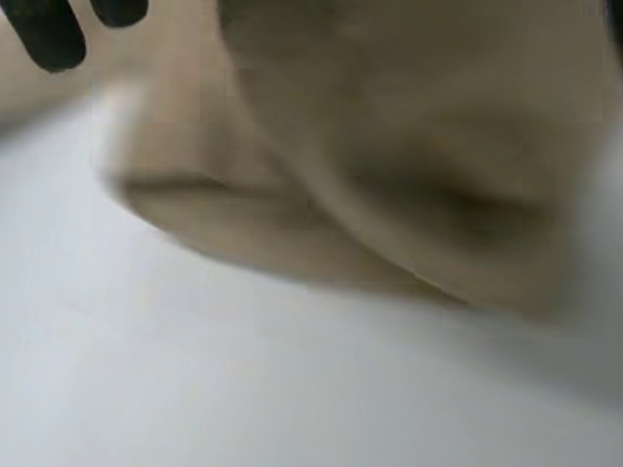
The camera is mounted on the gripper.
**Question:** How far into the scene is pixel <355, 451>, counting from the camera in inches?
**Answer:** 8.1 in

**Question:** Please tell me the depth of pixel <17, 427> as seen from the camera. Report lengths in inches.
**Answer:** 12.1 in

**Question:** Where along the depth axis is pixel <418, 341>, counting from the camera in inches?
**Answer:** 8.0 in

**Question:** Estimate depth: pixel <576, 365>. Report lengths in inches.
**Answer:** 6.9 in

**Question:** Give me the range from the camera to pixel <615, 345>. Report lengths in inches.
**Answer:** 6.7 in

**Question:** distance camera pixel <190, 397>
Report lengths in inches.
**Answer:** 9.9 in

**Question:** Can you tell how far pixel <2, 259> is from the camera in inches?
**Answer:** 14.1 in

